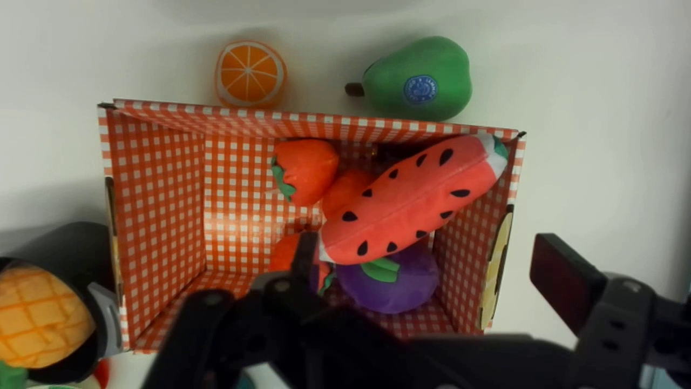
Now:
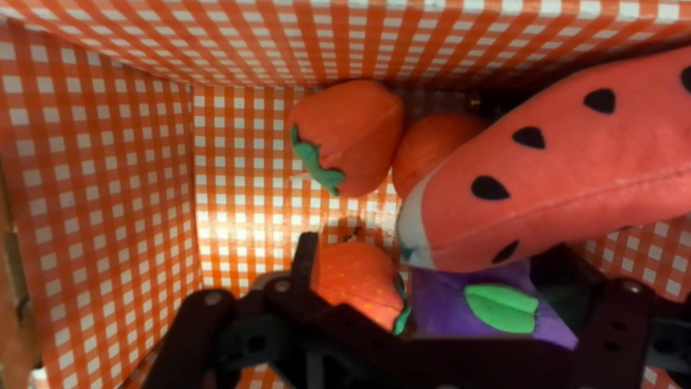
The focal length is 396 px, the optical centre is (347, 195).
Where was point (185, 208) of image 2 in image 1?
[197, 209]
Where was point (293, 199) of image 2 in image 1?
[266, 205]
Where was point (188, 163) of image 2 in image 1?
[200, 182]
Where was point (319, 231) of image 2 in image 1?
[282, 226]
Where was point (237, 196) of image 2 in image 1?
[230, 203]
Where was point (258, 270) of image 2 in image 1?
[242, 251]
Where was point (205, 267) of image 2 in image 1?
[207, 248]
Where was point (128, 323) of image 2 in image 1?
[164, 277]
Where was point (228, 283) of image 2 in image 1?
[222, 259]
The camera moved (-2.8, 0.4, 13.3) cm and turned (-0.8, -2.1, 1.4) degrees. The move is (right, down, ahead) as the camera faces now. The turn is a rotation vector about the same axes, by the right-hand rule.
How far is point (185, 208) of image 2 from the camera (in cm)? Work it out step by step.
Match in image 1: (197, 209)
Lens distortion: small
Without the rotation = (197, 209) rotated by (0.8, 2.1, -1.4) degrees = (214, 207)
Shift in x = 214 - 185 = 29 px
Pixels from centre = 214 - 347 = -133 px
Depth = (focal length × move right - pixels from centre × move ahead) / shift = (396 × (-2.8) - (-133) × 13.3) / 29 = (-1108.8 - (-1768.9)) / 29 = 660.1 / 29 = 22.8 cm
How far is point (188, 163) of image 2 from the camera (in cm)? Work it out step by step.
Match in image 1: (200, 182)
Lens distortion: small
Without the rotation = (200, 182) rotated by (0.8, 2.1, -1.4) degrees = (216, 180)
Shift in x = 216 - 188 = 28 px
Pixels from centre = 216 - 347 = -131 px
Depth = (focal length × move right - pixels from centre × move ahead) / shift = (396 × (-2.8) - (-131) × 13.3) / 28 = (-1108.8 - (-1742.3)) / 28 = 633.5 / 28 = 22.6 cm
